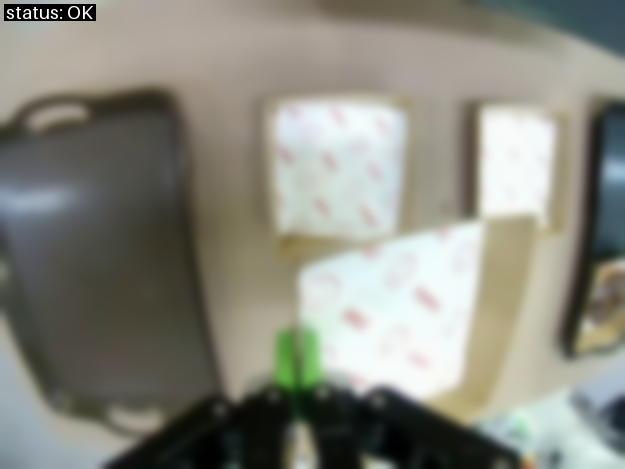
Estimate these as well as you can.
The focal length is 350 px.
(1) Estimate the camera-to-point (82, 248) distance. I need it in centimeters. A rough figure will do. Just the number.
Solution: 32
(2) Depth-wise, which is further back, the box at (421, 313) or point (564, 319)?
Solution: point (564, 319)
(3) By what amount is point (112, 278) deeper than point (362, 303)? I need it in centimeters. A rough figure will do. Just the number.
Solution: 18
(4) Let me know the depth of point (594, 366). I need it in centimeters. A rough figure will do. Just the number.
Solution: 48
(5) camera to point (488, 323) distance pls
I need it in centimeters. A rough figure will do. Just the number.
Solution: 19
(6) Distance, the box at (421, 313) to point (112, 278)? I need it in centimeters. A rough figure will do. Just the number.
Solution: 31
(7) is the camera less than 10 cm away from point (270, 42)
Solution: Nope.
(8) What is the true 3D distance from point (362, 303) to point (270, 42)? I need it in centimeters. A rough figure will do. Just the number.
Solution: 25
